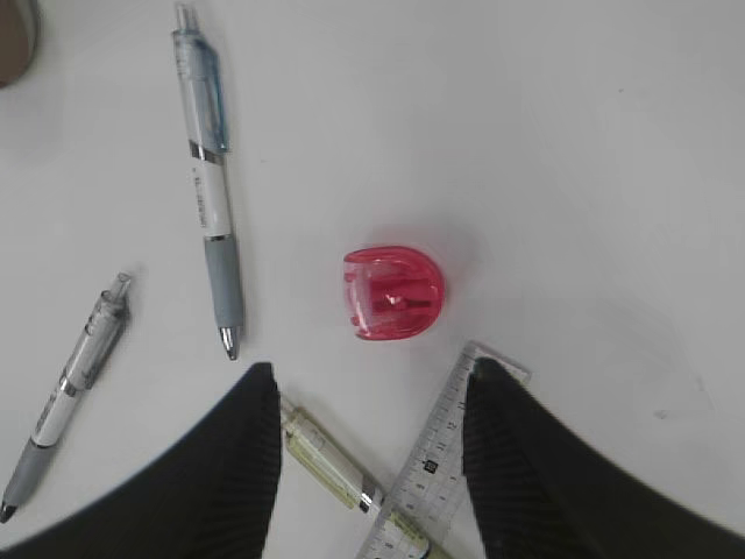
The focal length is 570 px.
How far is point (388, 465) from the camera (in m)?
0.257
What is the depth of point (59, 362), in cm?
27.5
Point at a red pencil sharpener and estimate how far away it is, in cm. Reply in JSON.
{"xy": [394, 284], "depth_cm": 22.5}
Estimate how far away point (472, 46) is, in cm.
22.1
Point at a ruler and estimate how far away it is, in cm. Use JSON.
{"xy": [423, 501], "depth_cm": 25.6}
